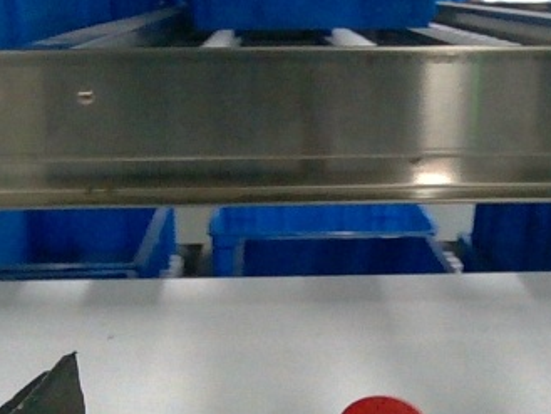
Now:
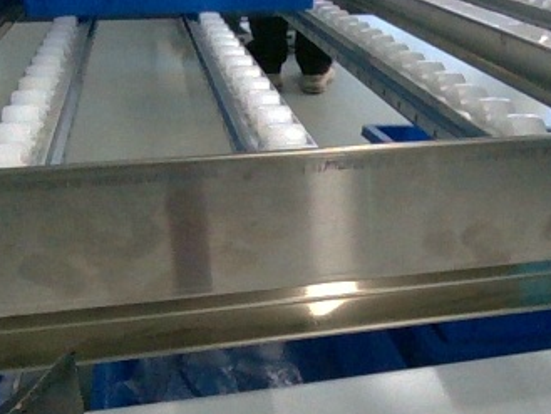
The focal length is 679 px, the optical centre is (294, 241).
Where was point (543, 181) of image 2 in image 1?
out of view
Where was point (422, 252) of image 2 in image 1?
[499, 135]
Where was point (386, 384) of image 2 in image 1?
[473, 278]
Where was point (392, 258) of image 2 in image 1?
[475, 138]
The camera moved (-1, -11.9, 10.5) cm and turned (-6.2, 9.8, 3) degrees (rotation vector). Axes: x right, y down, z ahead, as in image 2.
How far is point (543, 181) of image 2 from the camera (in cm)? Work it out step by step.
Match in image 1: out of view, so can't triangulate
Estimated depth ≈ 30.9 cm
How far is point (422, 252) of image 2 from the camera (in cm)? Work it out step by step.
Match in image 1: (499, 135)
Lens distortion: small
With the camera's turn undone = (499, 135) rotated by (6.2, -9.8, -3) degrees = (373, 56)
Parallax in y = 56 − 252 = -196 px
Pixels from centre = 56 − 241 = -185 px
Depth = (focal length × move down − pixels from centre × move ahead) / parallax = (679 × (-11.9) − (-185) × 10.5) / (-196) = (-8080.1 − (-1942.5)) / (-196) = -6137.6 / (-196) = 31.3 cm
